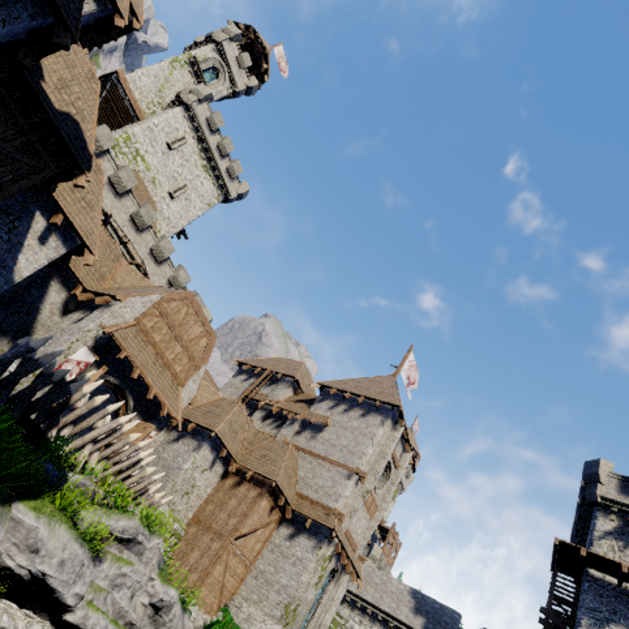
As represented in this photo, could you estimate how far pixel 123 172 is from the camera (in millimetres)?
31546

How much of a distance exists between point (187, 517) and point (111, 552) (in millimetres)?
13198

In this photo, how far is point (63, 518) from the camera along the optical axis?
29.0 ft

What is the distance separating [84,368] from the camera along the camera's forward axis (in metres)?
16.7

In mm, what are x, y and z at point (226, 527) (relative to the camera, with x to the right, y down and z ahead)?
(-4585, 11130, 21503)

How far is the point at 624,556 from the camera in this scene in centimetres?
2529

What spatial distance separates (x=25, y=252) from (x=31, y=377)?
4537 millimetres

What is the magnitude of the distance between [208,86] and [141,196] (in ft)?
53.9

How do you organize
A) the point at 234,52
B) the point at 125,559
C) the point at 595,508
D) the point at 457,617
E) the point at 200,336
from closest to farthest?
the point at 125,559
the point at 200,336
the point at 595,508
the point at 457,617
the point at 234,52

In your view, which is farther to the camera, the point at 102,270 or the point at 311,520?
the point at 311,520

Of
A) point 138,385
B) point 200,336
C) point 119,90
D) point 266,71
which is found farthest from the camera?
point 266,71

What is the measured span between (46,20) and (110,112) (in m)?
34.2

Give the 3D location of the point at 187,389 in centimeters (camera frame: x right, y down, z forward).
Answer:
(-646, 385, 2121)

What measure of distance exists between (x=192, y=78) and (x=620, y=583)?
181 ft

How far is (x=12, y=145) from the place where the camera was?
11590mm

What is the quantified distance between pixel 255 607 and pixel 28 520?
17.2m

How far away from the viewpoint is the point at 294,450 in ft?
88.6

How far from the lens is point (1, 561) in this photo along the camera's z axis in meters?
7.78

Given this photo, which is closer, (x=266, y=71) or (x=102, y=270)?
(x=102, y=270)

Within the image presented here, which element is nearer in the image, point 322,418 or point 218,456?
point 218,456

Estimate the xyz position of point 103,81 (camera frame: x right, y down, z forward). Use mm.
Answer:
(-19270, -21226, 39071)

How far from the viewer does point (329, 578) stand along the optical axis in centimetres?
2448

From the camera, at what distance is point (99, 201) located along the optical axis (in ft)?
57.2
